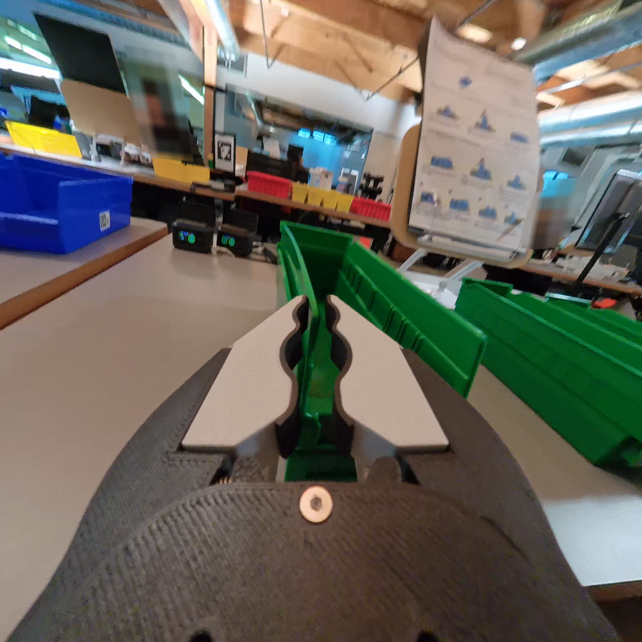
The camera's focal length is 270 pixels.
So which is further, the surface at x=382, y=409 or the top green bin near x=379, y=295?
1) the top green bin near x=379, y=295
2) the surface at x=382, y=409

1

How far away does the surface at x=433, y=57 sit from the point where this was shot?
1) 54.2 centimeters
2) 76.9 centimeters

1

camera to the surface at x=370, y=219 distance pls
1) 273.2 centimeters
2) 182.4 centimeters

2

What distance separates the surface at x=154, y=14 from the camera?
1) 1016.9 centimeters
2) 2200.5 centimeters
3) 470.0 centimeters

3

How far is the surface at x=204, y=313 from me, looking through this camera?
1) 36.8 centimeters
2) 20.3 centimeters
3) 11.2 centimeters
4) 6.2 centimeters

1

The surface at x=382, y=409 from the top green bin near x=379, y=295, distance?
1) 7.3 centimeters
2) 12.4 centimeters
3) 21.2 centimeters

3

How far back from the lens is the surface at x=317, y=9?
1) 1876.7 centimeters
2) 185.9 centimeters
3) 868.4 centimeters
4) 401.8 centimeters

4

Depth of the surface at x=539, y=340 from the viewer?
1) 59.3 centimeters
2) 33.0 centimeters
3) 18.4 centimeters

2

